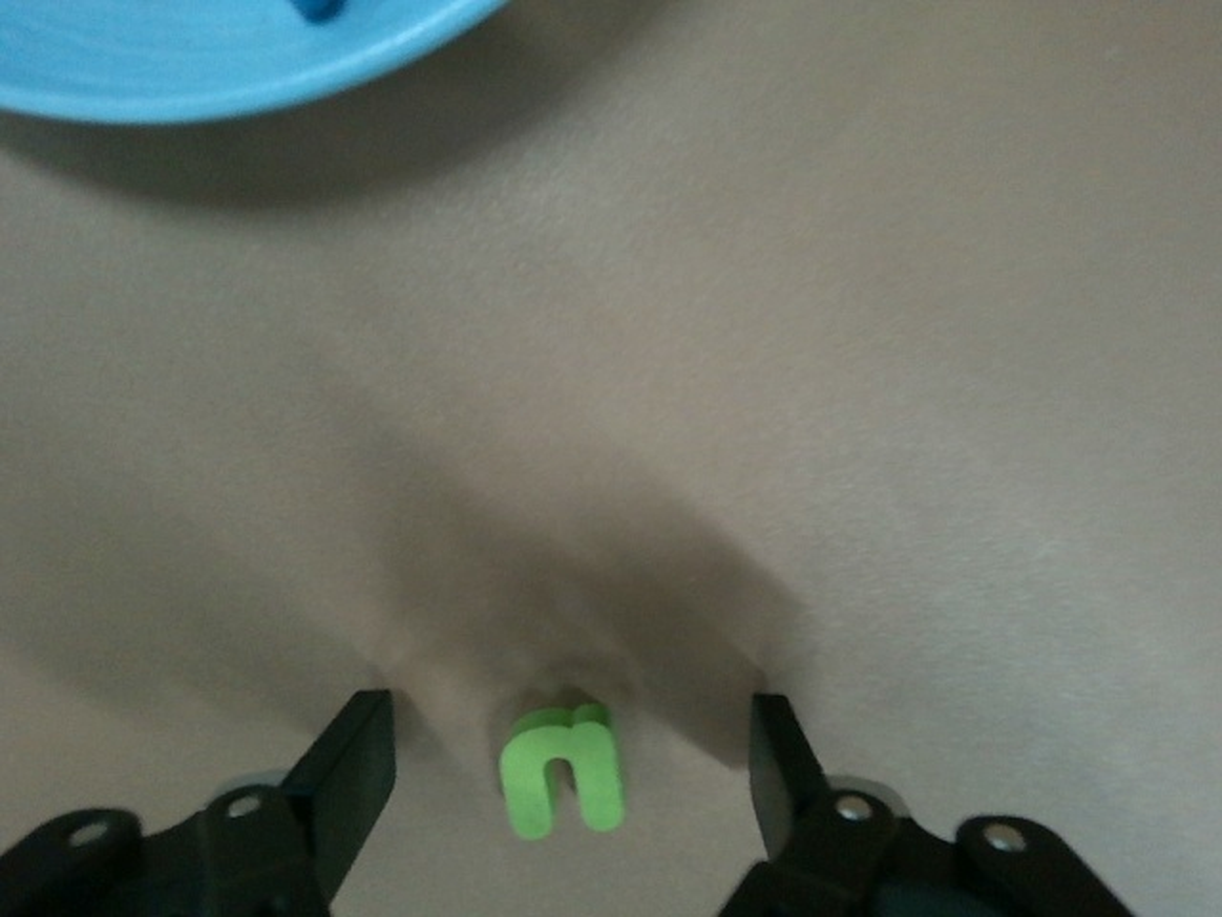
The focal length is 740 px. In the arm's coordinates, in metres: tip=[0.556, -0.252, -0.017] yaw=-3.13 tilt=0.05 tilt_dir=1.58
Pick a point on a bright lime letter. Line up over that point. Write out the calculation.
Bright lime letter: pixel (596, 768)
Going straight down, the gripper lands at: (570, 746)
Offset right in the picture ≈ 0.006 m
Offset up in the picture ≈ 0.005 m, after correcting for the viewing angle (in raw pixels, the point is below the landing spot)
Picture right, in the arm's axes = (cos(yaw), sin(yaw)) = (cos(-3.13), sin(-3.13)) = (-1.000, -0.012)
Picture up, in the arm's axes = (-sin(yaw), cos(yaw)) = (0.012, -1.000)
Move = offset right · picture right + offset up · picture up = 0.006 · (-1.000, -0.012) + 0.005 · (0.012, -1.000) = (-0.006, -0.005) m
Goal = tip + move = (0.556, -0.252) + (-0.006, -0.005) = (0.550, -0.257) m
Length of the move = √((-0.006)² + (-0.005)²) = 0.008 m
Lined up already (within 0.02 m)? 0.008 < 0.02, so yes
